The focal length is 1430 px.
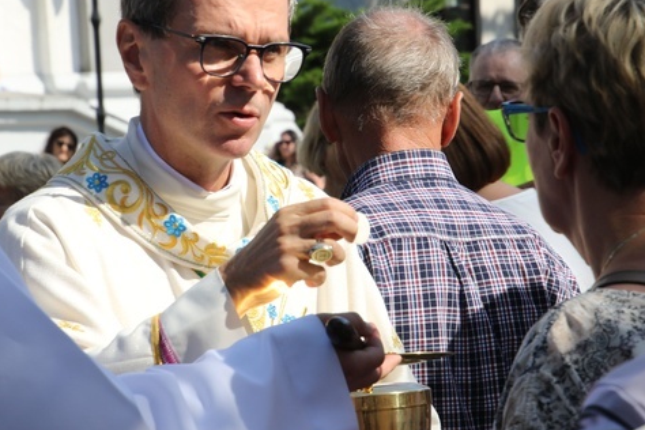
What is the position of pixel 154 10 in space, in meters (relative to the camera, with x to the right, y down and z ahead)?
(-0.37, -0.45, 3.14)

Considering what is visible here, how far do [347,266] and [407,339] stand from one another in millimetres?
303

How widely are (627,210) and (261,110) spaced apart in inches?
43.7

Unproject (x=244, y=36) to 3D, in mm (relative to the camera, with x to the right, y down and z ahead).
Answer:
(-170, -390, 3122)

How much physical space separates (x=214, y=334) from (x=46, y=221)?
0.51 m

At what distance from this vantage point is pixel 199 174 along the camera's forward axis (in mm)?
3156

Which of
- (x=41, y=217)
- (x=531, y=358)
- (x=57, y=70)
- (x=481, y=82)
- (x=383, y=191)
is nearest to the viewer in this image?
(x=531, y=358)

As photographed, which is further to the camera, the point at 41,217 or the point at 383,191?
the point at 383,191

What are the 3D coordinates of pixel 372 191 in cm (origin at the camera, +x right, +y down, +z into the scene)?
(12, -6, 356)

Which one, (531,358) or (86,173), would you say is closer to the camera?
(531,358)

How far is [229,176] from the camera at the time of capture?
3224 millimetres

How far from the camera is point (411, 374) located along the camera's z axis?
3196 mm

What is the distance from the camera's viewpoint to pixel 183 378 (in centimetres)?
227

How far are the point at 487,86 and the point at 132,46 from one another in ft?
9.67

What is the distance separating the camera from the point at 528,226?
3.63 m

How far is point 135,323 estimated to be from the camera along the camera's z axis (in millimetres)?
2951

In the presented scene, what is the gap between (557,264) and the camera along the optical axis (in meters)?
3.55

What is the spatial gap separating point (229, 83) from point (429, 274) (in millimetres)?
680

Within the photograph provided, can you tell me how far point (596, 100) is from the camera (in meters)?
2.22

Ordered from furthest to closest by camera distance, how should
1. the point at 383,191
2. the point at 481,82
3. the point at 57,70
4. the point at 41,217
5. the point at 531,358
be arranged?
the point at 57,70 > the point at 481,82 > the point at 383,191 > the point at 41,217 > the point at 531,358

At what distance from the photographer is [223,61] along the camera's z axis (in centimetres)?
312

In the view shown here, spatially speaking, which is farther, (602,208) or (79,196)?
(79,196)

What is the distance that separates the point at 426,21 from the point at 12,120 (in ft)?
35.3
